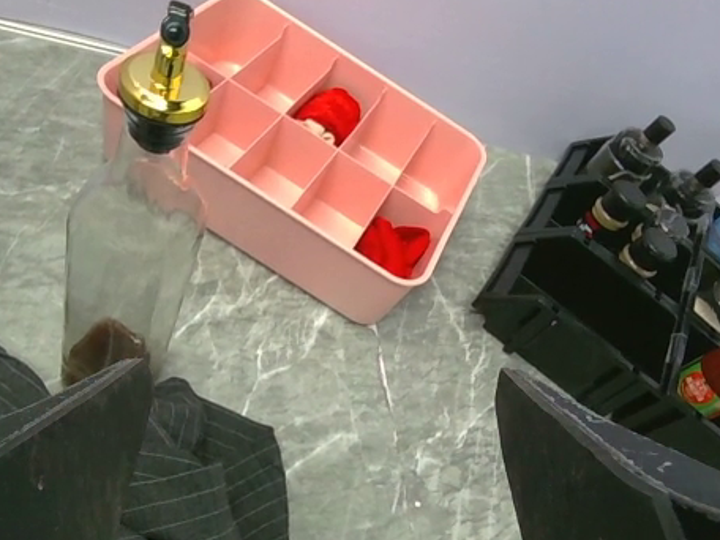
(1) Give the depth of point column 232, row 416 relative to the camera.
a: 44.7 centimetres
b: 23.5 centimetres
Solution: a
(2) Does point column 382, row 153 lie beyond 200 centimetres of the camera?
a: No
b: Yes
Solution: a
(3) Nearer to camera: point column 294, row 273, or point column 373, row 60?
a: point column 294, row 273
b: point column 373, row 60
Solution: a
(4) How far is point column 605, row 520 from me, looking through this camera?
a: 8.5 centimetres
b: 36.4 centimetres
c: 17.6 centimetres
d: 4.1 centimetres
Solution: a
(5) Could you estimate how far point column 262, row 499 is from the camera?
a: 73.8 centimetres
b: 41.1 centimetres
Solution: b
